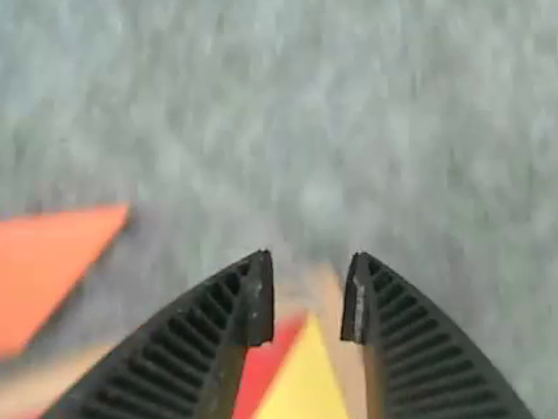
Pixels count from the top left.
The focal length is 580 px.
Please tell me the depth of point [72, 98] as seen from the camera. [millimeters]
It's about 160 mm away.
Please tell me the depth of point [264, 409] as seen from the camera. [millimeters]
It's about 187 mm away.
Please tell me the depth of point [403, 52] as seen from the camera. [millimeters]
It's about 170 mm away.
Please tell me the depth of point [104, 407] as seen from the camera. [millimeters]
It's about 87 mm away.
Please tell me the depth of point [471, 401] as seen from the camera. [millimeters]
It's about 88 mm away.
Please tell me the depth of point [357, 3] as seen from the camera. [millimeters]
It's about 165 mm away.
